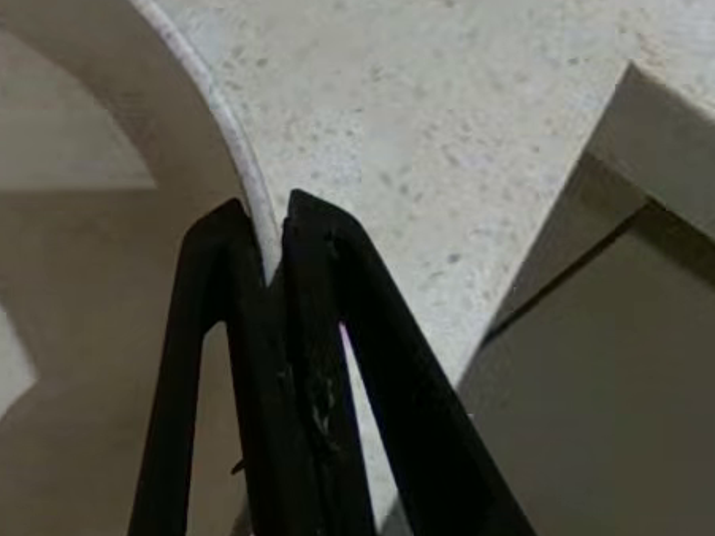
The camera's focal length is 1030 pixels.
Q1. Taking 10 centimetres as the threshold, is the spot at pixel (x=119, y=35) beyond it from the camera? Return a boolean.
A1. True

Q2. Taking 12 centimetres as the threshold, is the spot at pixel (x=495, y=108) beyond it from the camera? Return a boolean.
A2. True

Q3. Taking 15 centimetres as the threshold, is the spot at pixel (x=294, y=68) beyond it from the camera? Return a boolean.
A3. True

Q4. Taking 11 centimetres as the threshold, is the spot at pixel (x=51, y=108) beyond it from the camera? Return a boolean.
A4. True

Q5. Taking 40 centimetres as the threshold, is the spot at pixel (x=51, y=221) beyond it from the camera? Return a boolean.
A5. False

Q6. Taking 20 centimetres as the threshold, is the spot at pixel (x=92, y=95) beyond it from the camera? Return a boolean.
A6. False

